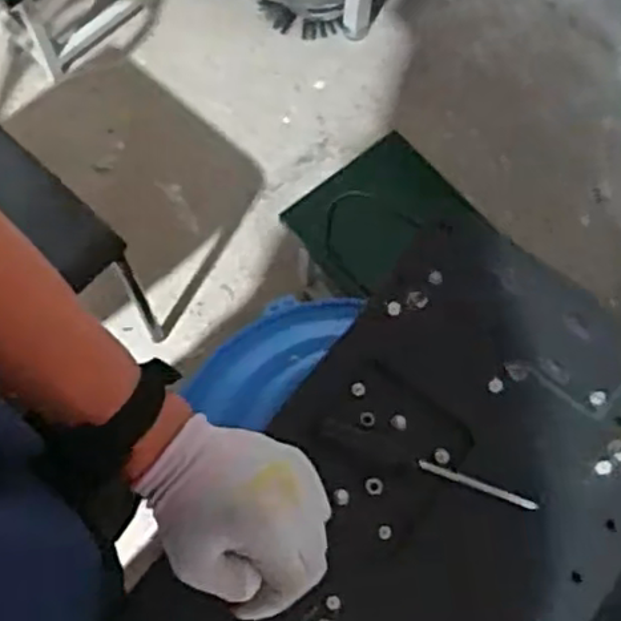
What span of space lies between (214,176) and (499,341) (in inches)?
44.54

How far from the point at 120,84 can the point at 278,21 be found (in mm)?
357

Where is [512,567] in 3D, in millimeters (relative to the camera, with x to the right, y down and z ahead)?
(123, 157, 519)

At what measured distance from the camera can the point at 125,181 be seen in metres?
1.594

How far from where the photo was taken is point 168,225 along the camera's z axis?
158.3cm

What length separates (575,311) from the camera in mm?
562

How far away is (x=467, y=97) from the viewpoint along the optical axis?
162.5cm

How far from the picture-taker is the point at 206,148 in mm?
1615

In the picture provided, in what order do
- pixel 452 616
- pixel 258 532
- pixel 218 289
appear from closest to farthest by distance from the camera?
pixel 258 532, pixel 452 616, pixel 218 289

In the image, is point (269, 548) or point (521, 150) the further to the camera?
point (521, 150)

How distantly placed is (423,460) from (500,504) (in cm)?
5.4

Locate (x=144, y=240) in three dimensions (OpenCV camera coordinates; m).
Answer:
(-0.321, -0.136, 1.574)

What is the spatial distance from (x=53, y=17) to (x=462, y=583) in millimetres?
1474

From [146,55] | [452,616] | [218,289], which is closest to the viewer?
[452,616]

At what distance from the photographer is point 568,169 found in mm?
1602

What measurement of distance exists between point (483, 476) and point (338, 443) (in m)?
0.094

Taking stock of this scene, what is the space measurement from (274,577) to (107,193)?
1242 millimetres

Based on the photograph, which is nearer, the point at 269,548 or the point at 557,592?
the point at 269,548

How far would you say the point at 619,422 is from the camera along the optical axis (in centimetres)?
54.7

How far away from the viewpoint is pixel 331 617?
1.653ft

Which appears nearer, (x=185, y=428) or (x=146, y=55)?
(x=185, y=428)

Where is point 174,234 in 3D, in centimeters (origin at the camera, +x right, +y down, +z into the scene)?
(-26.3, -14.7, 157.8)

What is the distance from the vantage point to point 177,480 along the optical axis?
48.2 cm
